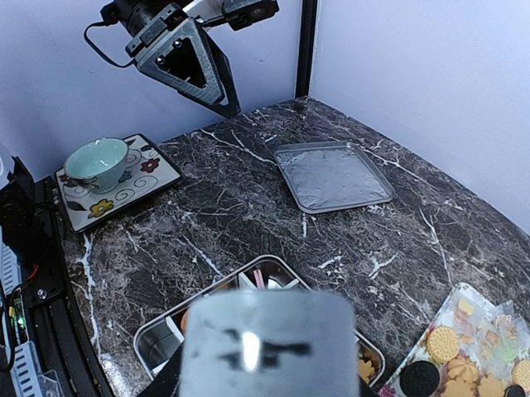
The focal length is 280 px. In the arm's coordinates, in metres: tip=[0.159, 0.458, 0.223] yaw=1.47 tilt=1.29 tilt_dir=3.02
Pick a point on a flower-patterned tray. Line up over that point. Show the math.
Flower-patterned tray: pixel (150, 173)
Going straight down, the gripper lands: below the image
Offset right in the image: about -0.185 m
Offset up in the image: about 0.359 m
Image right, in the arm's axes = (cos(yaw), sin(yaw)) = (cos(1.47), sin(1.47)) = (0.101, 0.995)
Image up, in the arm's axes = (-sin(yaw), cos(yaw)) = (-0.995, 0.101)
Move = offset right * image right + offset up * image up = -0.185 * (0.101, 0.995) + 0.359 * (-0.995, 0.101) = (-0.376, -0.148) m
New position = tip + move = (0.159, 0.458) + (-0.376, -0.148) = (-0.217, 0.310) m
Length of the move = sqrt((-0.376)^2 + (-0.148)^2) = 0.404 m
Already lined up (within 0.02 m)? 0.404 >= 0.02, so no
